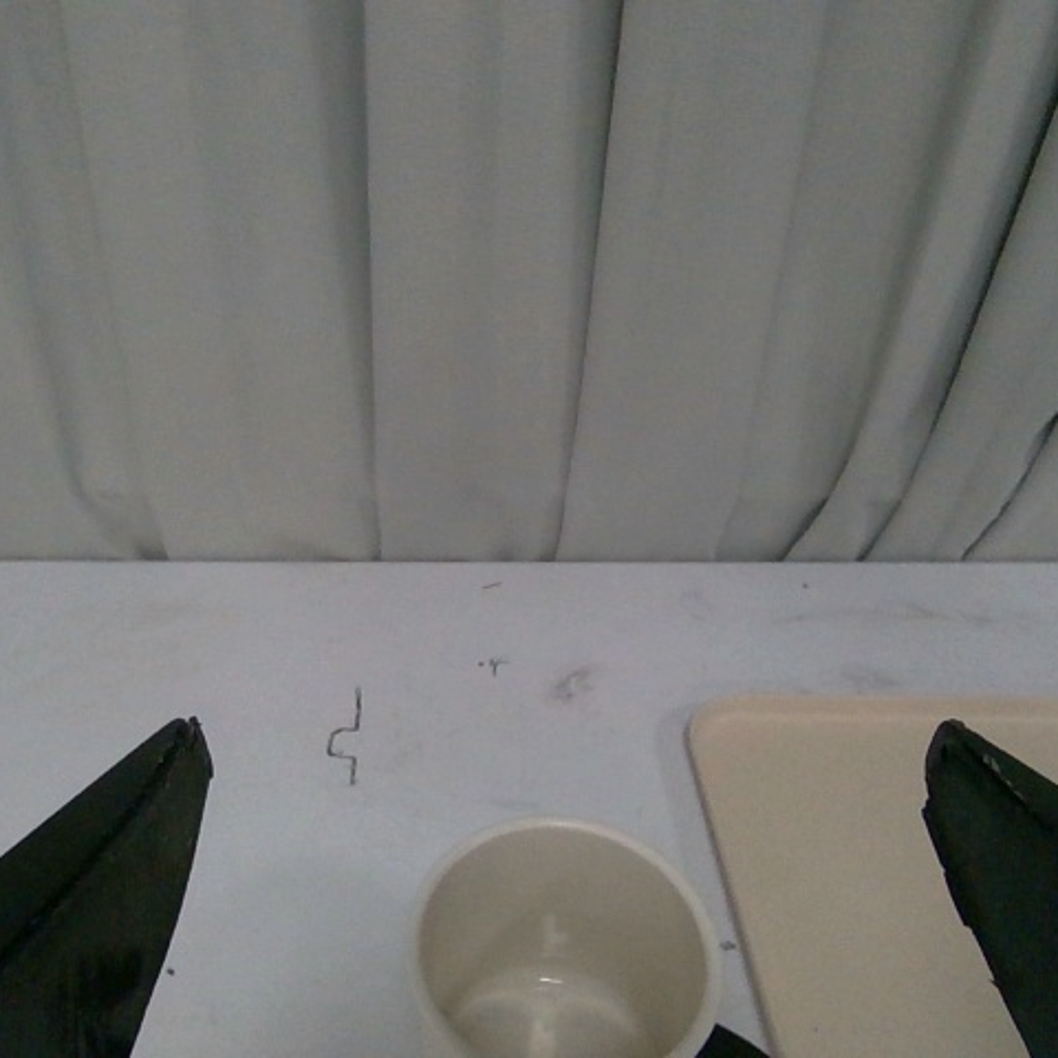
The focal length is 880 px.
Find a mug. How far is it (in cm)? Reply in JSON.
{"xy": [563, 946], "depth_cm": 33.6}
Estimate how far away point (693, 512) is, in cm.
57.3
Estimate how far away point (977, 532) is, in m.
0.590
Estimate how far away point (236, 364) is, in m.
0.493
